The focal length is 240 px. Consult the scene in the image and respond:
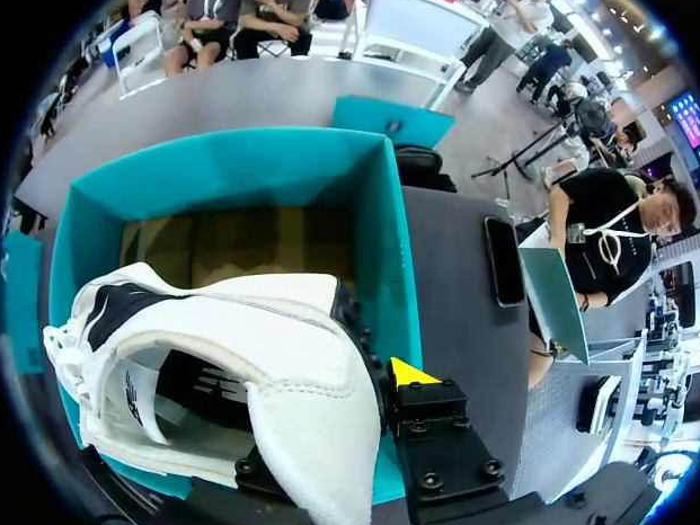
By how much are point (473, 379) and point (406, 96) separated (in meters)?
0.762

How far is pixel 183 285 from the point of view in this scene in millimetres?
242

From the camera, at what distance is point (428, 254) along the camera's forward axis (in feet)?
1.053

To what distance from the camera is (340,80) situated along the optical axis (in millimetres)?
530

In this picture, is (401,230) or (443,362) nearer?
(401,230)

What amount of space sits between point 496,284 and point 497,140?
2.105 m

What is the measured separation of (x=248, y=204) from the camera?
27.2 cm

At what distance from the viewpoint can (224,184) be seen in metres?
0.221

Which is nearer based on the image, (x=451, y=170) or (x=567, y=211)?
(x=567, y=211)

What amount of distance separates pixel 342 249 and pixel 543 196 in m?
2.413

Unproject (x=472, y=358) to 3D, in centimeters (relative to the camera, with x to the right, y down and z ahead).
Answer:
(18.0, 14.3, 29.6)

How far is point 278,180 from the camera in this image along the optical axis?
234 millimetres

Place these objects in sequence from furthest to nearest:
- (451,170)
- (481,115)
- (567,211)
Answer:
(481,115) > (451,170) > (567,211)

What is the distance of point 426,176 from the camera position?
3.091ft

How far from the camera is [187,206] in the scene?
24.5cm

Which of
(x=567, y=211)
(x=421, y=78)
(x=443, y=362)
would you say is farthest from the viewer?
(x=567, y=211)

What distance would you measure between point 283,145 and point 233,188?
3.48 inches

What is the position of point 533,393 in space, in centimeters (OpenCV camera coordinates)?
(131.8, 95.3, 113.7)

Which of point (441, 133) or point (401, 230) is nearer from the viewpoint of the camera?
point (401, 230)

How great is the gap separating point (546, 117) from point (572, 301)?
4139 millimetres

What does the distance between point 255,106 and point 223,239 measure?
561 mm

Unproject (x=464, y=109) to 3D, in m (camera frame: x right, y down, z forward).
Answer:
(1.018, -1.434, 1.670)

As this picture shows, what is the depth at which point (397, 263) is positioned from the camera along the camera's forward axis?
166 millimetres
